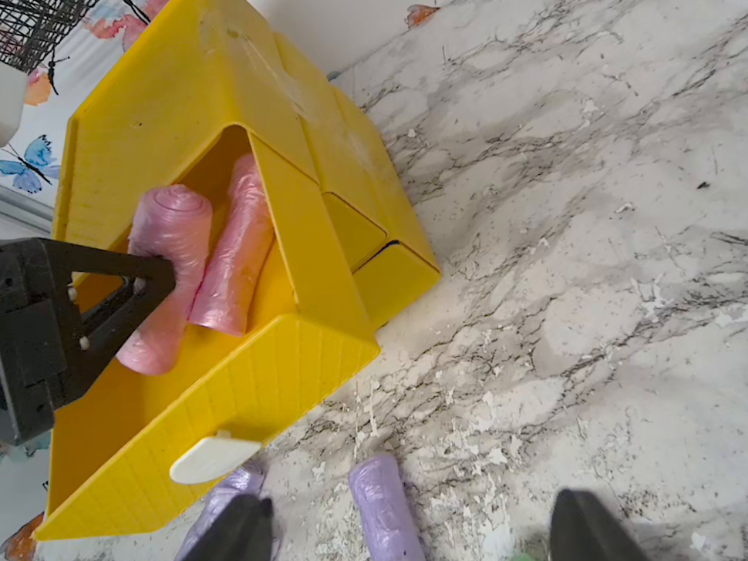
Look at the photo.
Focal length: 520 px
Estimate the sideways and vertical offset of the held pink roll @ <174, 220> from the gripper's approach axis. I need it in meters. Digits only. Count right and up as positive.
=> [-0.116, -0.026]
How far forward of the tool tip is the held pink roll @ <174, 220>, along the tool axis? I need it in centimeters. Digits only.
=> 17.6
